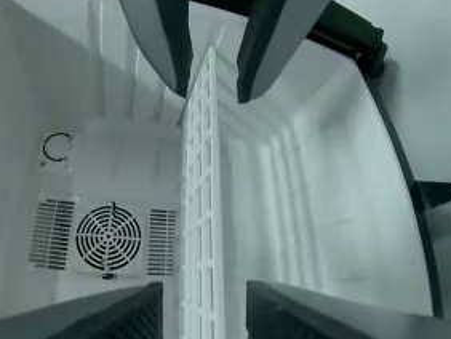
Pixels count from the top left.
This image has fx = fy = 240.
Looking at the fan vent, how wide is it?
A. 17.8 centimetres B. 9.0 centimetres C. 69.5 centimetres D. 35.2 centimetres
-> B.
